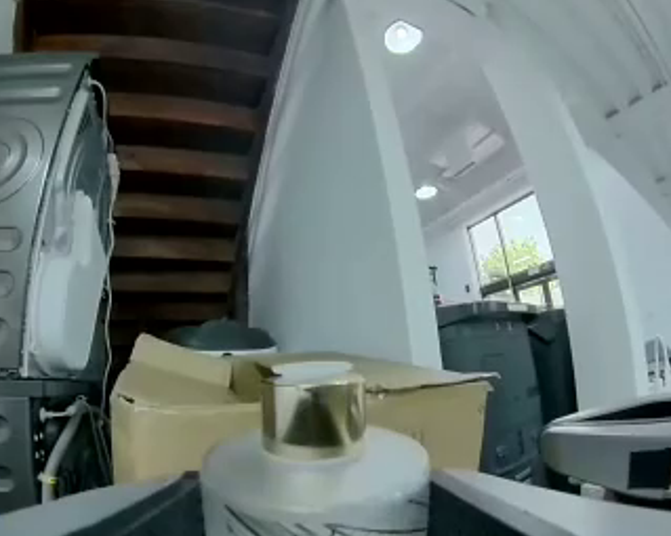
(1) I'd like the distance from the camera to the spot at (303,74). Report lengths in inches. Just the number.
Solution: 60.4
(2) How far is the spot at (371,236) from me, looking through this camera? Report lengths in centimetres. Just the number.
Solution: 91.2
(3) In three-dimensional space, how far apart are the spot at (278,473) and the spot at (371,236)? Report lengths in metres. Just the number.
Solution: 0.854
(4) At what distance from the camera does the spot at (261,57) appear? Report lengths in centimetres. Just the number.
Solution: 145.8
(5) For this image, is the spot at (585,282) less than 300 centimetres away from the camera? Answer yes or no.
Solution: yes
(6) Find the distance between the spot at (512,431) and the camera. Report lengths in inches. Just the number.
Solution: 35.3
